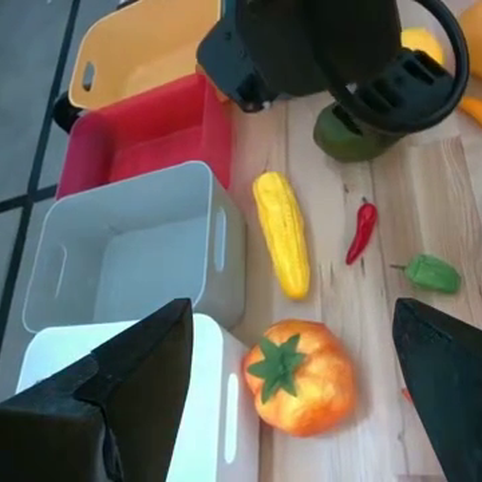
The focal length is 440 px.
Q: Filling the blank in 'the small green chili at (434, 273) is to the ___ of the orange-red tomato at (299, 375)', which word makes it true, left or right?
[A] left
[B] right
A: B
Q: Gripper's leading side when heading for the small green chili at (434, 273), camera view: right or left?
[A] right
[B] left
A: A
